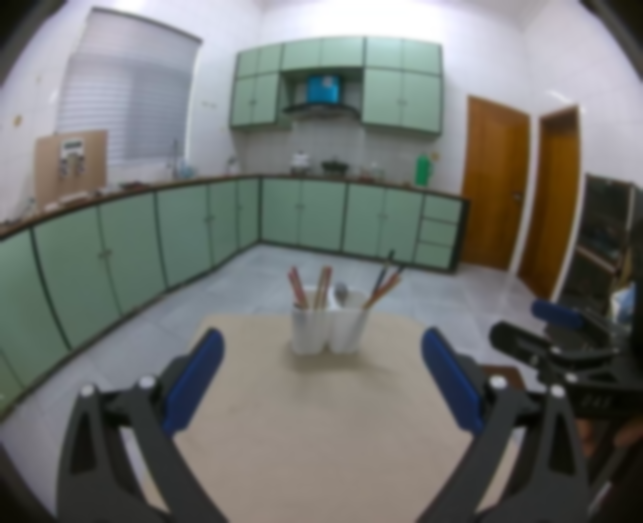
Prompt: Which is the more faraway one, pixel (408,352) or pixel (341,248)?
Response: Pixel (341,248).

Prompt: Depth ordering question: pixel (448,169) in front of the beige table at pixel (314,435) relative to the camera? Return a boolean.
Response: False

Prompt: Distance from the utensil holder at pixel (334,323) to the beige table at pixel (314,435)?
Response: Approximately 0.21 m.

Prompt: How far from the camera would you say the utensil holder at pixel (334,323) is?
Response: Approximately 0.45 m.

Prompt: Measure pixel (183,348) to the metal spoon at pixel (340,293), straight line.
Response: Approximately 1.03 m.

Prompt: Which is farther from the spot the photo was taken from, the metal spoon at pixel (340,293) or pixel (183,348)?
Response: Pixel (183,348).

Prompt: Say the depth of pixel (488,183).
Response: Approximately 2.30 m.

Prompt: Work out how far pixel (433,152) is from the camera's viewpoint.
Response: Approximately 2.38 m.

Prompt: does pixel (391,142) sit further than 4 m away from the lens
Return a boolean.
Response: False

